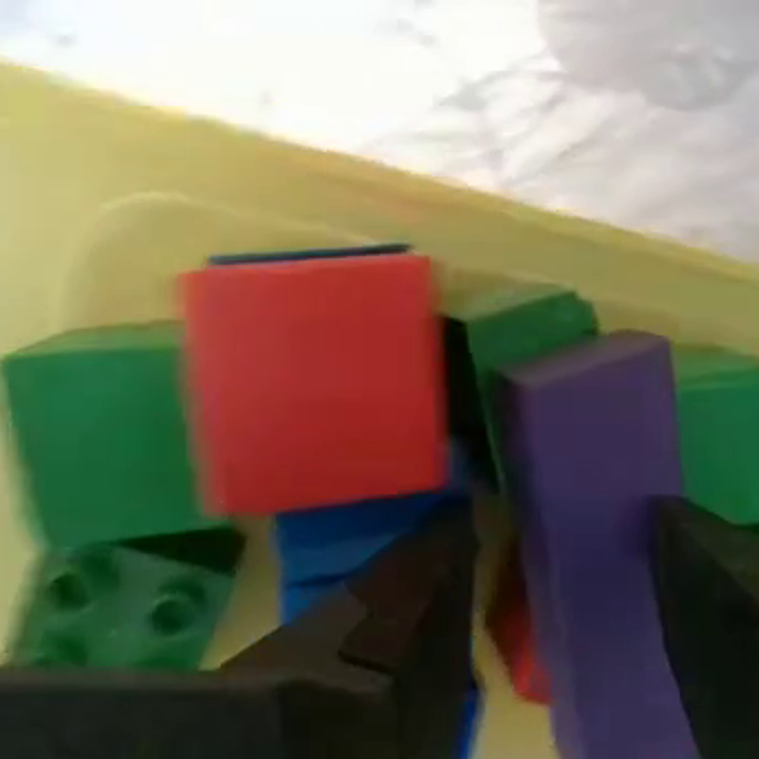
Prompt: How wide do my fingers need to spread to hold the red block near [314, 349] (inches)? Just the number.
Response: 1.3

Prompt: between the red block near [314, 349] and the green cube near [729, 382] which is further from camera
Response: green cube

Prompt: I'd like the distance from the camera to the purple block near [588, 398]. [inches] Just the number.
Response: 4.1

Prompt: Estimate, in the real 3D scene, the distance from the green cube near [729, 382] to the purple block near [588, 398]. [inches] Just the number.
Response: 1.4

